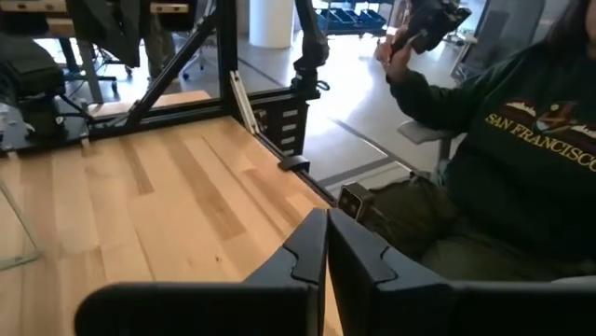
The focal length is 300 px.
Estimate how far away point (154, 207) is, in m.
0.488
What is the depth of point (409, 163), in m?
2.221
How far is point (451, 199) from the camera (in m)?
0.856
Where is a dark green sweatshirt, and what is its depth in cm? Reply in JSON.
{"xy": [520, 173], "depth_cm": 67.9}
